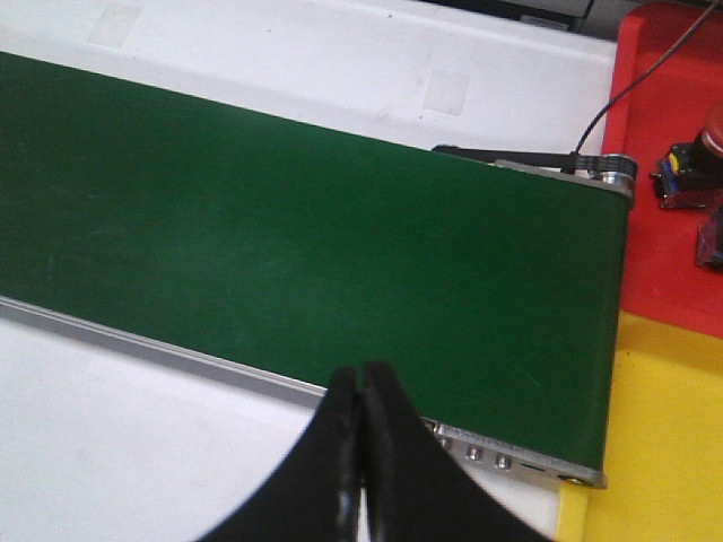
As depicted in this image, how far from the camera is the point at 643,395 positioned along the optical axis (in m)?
0.328

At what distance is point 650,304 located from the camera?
322 mm

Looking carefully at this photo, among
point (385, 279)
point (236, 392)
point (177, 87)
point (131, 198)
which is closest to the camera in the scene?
point (385, 279)

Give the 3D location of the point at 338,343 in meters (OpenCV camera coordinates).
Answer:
(-0.010, 0.042, 0.275)

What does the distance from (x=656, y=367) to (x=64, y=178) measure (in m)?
0.361

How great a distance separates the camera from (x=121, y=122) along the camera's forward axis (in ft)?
1.087

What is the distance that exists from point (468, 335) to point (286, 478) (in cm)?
21.2

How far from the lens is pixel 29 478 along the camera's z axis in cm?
31.5

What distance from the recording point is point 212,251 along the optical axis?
296 mm

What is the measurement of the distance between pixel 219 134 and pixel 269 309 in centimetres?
11.4

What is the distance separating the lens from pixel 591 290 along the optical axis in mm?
284

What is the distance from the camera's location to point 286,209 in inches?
12.06

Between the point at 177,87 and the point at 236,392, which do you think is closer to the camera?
the point at 236,392

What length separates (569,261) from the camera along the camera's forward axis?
291mm

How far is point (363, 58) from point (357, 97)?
4.0 centimetres

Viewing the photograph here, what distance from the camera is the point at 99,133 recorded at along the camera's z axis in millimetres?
328

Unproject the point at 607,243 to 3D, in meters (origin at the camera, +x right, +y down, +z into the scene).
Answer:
(0.132, -0.008, 0.296)

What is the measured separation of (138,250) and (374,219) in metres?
0.127

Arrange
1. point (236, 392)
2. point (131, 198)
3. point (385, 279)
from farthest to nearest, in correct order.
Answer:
point (236, 392)
point (131, 198)
point (385, 279)

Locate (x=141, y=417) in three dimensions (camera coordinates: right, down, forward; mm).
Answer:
(-126, 93, 328)

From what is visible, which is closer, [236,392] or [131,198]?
[131,198]

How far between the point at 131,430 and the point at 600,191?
0.299 meters

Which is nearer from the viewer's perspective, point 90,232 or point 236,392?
point 90,232
